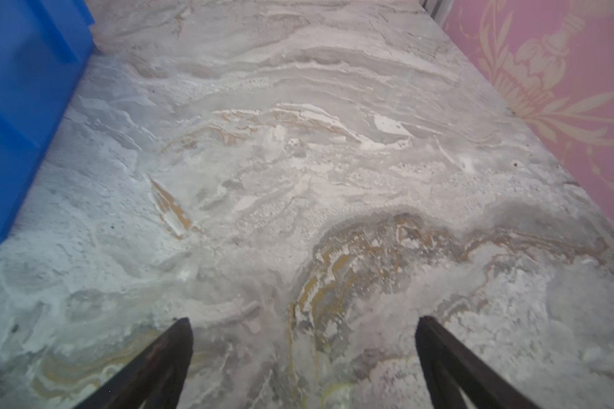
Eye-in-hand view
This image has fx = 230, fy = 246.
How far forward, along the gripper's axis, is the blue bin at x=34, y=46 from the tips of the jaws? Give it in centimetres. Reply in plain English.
Projected onto the approach axis, the distance from the fingertips to the blue bin at x=34, y=46 comes to 13.1 centimetres.
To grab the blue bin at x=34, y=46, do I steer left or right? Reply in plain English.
The lateral correction needed for the blue bin at x=34, y=46 is to the left.
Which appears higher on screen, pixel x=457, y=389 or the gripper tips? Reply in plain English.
In the camera image, the gripper tips appear higher than pixel x=457, y=389.
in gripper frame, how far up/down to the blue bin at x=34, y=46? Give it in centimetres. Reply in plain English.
The up/down offset of the blue bin at x=34, y=46 from the tool axis, in the gripper's frame, is 10.5 centimetres up.
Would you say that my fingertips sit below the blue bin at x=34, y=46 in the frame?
Yes.
